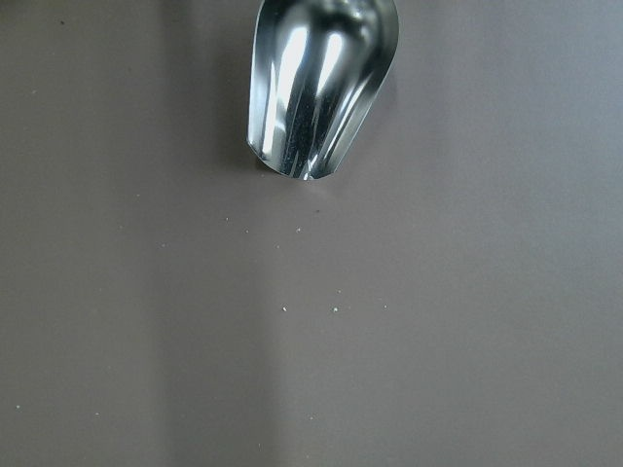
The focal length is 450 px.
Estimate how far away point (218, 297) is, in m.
0.351
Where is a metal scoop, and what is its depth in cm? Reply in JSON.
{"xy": [323, 53], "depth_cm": 31.5}
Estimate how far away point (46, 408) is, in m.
0.361
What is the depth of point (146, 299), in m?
0.354
